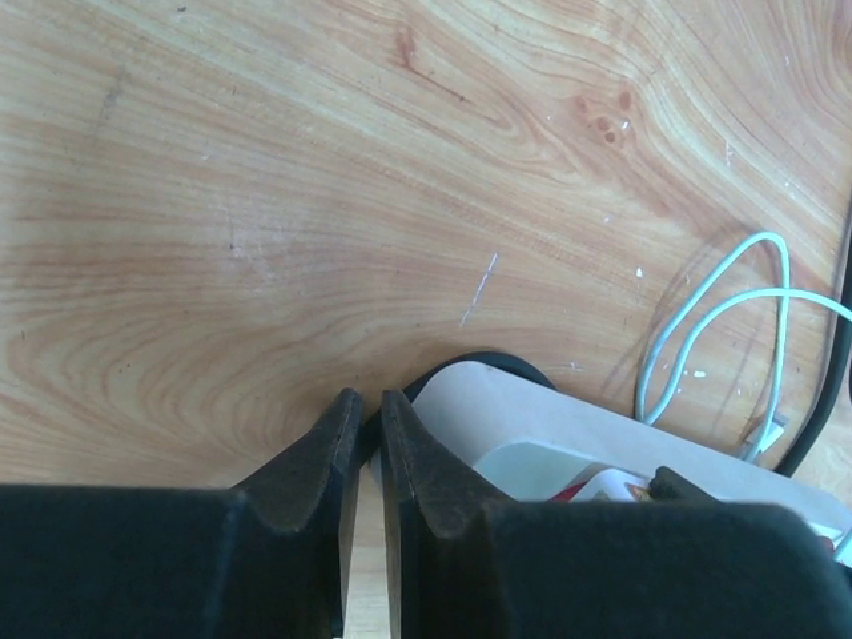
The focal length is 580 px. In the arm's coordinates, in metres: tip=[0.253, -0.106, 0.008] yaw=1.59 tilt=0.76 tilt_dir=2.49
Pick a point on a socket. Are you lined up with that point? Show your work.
Socket: at (525, 424)
Where the gripper would land if lowered vertically: (361, 389)
Error right in the image ≈ 0.025 m
Error up in the image ≈ 0.000 m
Image right, in the arm's axes = (cos(yaw), sin(yaw)) = (cos(1.59), sin(1.59)) = (-0.019, 1.000)
Image up, in the arm's axes = (-sin(yaw), cos(yaw)) = (-1.000, -0.019)
Move = error right × image right + error up × image up = 0.025 × (-0.019, 1.000) + 0.000 × (-1.000, -0.019) = (0.000, 0.025) m
Target = tip + move = (0.253, -0.106) + (0.000, 0.025) = (0.253, -0.081) m
Distance to move = √(0.000² + 0.025²) = 0.025 m
Lined up (within 0.02 m)? 0.025 ≥ 0.02, so no
